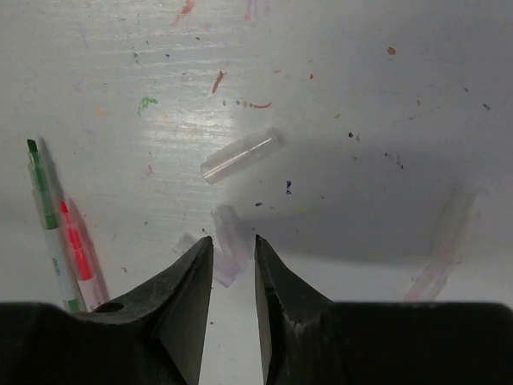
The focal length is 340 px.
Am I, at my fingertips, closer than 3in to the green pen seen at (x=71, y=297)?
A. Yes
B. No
B.
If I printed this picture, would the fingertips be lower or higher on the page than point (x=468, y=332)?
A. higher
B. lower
A.
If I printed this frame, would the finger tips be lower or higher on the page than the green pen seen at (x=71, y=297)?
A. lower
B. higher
B.
